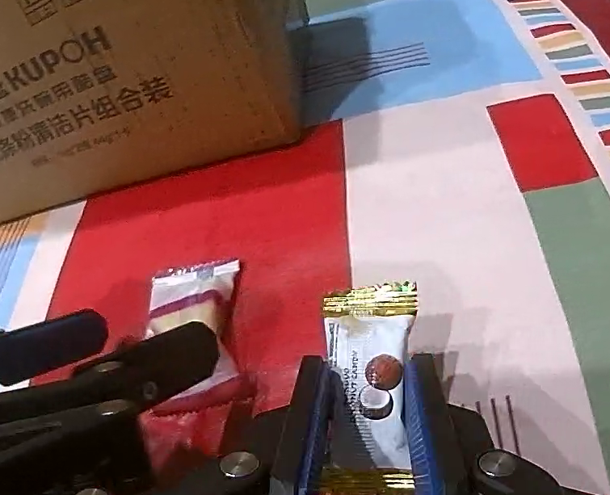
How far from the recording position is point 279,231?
0.211 metres

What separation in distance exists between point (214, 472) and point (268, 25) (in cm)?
18.3

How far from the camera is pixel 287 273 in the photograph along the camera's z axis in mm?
196

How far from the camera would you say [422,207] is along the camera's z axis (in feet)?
0.640

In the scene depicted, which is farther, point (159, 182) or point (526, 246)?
point (159, 182)

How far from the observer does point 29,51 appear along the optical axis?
193mm

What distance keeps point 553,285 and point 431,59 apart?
158 mm

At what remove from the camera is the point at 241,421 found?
162 mm

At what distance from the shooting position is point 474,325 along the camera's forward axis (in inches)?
6.17

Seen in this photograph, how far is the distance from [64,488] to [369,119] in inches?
8.24

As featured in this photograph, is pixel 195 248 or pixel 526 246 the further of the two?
pixel 195 248

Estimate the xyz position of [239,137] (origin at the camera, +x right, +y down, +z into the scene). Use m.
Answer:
(-0.032, -0.053, 0.238)

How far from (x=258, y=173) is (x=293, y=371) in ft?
0.352

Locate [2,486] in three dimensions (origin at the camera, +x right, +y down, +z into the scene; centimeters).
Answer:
(-5.3, 4.1, 6.7)

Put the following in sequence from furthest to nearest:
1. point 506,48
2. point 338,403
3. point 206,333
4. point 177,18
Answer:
point 506,48 → point 177,18 → point 206,333 → point 338,403

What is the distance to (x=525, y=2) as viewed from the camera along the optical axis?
273 millimetres

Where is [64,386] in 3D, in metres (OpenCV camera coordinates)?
(-0.056, 0.032, 0.103)

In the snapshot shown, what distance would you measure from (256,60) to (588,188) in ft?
0.485

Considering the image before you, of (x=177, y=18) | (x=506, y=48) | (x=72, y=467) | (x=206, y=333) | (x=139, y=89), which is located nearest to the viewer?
(x=72, y=467)

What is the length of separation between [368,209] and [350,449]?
0.110 metres

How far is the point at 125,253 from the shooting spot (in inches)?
9.25

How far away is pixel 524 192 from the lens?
0.182 meters

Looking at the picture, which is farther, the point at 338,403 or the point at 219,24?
the point at 219,24
